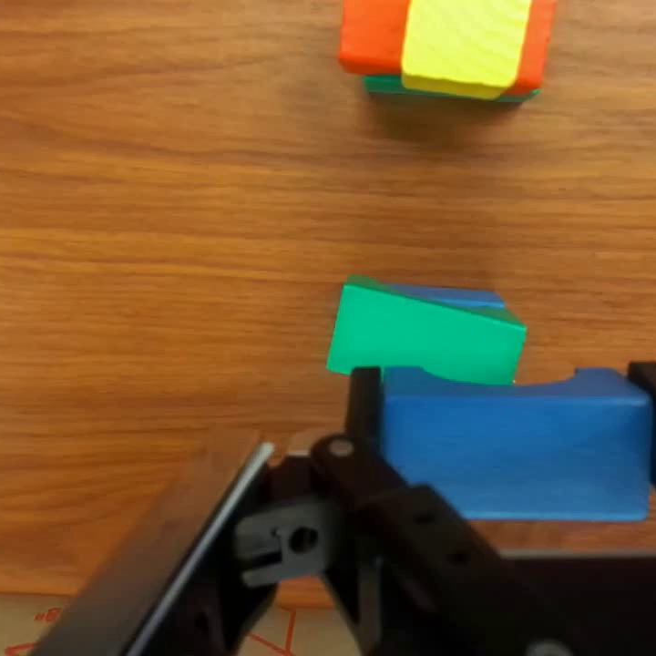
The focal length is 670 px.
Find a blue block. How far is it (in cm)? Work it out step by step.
Pixel: (529, 452)
Edge pixels: (515, 520), (517, 387)
Apparent size = sqrt((517 - 515)^2 + (520 - 387)^2) = 133 px
Physical size ≈ 2.9 cm
Distance from the camera = focal length * physical size / apparent size = 670 * 2.9 / 133 = 14.6 cm
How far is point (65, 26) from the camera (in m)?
0.247
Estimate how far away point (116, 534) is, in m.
0.297
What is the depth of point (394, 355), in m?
0.176
